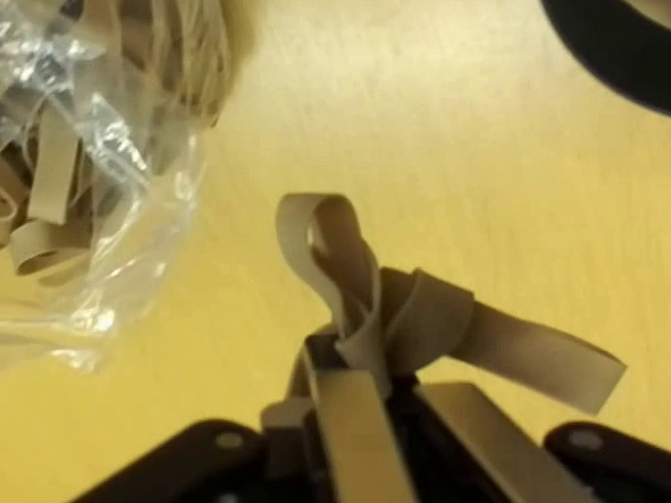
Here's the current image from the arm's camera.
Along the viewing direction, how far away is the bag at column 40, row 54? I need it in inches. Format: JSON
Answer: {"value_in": 8.3}
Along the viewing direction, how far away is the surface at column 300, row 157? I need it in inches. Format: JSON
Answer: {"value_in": 16.7}
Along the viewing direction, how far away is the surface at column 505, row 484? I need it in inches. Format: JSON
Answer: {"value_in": 4.2}
